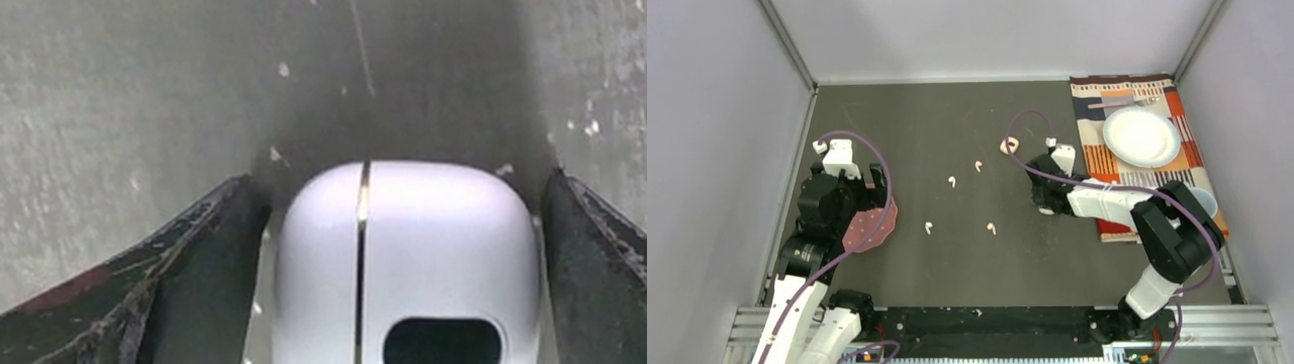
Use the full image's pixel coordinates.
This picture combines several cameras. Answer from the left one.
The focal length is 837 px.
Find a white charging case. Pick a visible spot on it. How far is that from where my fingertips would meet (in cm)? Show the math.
Where the fingertips would meet: pixel (402, 196), depth ≈ 14.9 cm
White charging case: pixel (407, 312), depth ≈ 13.3 cm
Forward = object depth - fingertip depth = 13.3 - 14.9 = -1.6 cm
Right of the fingertips ≈ 0.1 cm
Down from the fingertips ≈ 1.6 cm
Distance = sqrt(forward^2 + right^2 + down^2) = sqrt((-1.6)^2 + 0.1^2 + 1.6^2) = 2.3 cm
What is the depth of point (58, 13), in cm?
14.7
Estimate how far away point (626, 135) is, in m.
0.150
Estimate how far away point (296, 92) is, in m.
0.149
